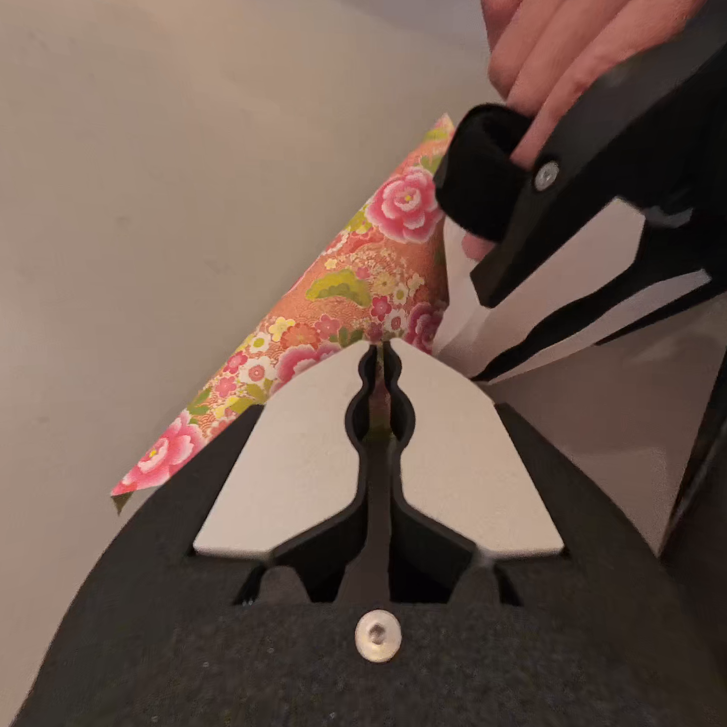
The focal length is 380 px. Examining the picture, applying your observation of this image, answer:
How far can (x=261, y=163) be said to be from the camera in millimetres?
197

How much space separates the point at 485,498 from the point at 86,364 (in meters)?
0.171

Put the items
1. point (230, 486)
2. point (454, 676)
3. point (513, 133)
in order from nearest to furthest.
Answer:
point (454, 676) → point (230, 486) → point (513, 133)

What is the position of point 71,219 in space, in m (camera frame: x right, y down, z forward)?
(-0.135, -0.067, 0.187)

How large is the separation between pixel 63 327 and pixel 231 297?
0.232ft

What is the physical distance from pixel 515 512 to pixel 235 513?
0.051 meters

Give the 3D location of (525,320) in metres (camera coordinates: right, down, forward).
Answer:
(0.050, -0.013, 0.115)

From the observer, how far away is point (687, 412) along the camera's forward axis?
161 mm

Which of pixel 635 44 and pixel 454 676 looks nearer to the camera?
pixel 454 676

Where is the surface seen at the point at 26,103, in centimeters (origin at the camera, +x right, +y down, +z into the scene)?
(-17.0, -13.1, 20.6)

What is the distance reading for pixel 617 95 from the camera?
70mm

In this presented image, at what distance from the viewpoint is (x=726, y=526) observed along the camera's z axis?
0.165 metres

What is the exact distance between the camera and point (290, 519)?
6.8cm

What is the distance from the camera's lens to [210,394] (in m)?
0.121

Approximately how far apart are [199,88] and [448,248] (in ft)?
0.561

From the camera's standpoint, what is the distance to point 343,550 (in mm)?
71

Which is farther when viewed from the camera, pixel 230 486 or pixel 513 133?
pixel 513 133

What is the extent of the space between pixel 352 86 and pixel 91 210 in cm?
14.8

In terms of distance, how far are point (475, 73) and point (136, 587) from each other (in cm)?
27.2

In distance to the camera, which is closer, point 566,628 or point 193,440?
point 566,628

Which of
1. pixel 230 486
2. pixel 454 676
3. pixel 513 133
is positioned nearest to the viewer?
pixel 454 676

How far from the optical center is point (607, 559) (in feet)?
0.192

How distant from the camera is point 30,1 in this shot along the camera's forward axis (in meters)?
0.226
